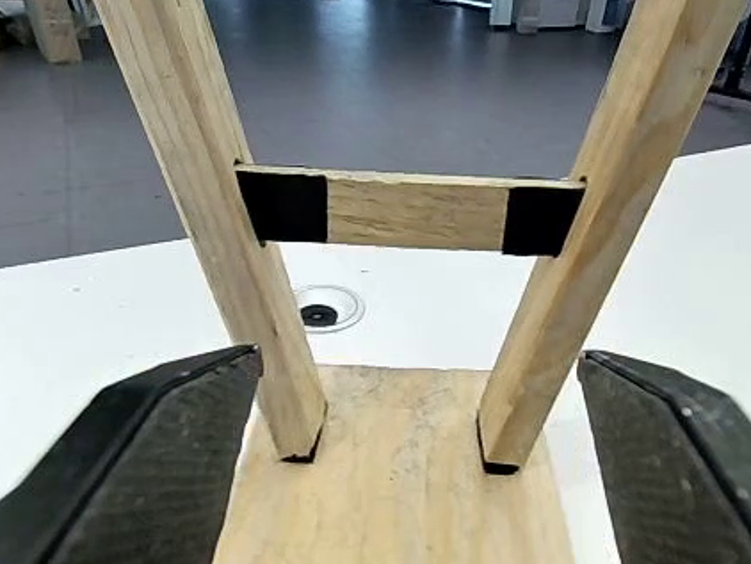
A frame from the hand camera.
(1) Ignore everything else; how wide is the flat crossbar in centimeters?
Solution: 2.3
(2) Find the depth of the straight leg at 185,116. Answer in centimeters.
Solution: 13.9
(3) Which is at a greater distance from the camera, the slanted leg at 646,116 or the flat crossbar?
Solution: flat crossbar
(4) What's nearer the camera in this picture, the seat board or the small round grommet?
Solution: seat board
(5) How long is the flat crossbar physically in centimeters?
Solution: 9.6
